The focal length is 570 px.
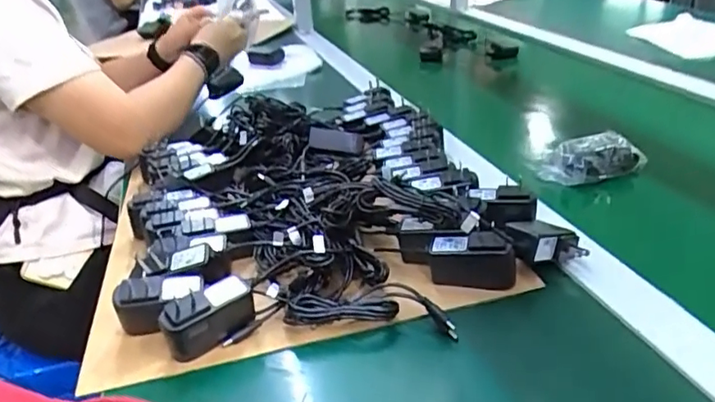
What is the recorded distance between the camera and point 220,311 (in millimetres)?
445

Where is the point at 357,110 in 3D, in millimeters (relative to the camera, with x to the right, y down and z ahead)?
(-1, -127, 802)

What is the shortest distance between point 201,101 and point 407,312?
68.9 cm

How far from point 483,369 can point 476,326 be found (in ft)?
0.152

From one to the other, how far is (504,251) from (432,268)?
8.0 centimetres

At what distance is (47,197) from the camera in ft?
2.654

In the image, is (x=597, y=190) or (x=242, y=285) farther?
(x=597, y=190)

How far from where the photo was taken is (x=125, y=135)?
0.686 metres

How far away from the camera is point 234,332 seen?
46.0 centimetres

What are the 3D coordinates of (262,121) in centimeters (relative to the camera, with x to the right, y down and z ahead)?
(-12.3, -10.4, 74.1)

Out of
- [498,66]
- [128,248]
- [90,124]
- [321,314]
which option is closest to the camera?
[321,314]

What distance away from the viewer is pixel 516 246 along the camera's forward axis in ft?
1.584

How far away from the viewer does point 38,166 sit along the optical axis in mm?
753

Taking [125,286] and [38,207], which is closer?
[125,286]

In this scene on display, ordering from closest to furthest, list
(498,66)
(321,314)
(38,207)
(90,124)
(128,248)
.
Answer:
(321,314) → (128,248) → (90,124) → (38,207) → (498,66)

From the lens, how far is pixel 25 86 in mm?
699

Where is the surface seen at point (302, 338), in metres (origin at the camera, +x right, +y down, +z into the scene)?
(-0.045, 0.112, 0.466)

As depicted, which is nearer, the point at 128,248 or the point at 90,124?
the point at 128,248

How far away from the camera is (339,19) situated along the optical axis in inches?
92.45

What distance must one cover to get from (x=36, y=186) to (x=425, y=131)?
532mm

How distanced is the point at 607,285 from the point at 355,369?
0.781 feet

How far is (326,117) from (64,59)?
348 mm

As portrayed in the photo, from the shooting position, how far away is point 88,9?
2386mm
